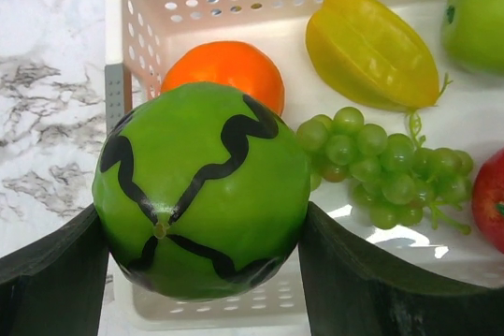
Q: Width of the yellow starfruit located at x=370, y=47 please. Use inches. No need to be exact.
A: 2 inches
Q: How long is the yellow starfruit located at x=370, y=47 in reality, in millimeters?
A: 99 millimeters
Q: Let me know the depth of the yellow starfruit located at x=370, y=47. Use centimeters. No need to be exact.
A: 22 centimeters
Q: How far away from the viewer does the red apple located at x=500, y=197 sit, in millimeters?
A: 203 millimeters
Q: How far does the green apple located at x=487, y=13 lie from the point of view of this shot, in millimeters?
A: 206 millimeters
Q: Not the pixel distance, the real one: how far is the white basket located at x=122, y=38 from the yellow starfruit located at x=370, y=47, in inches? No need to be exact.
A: 6 inches
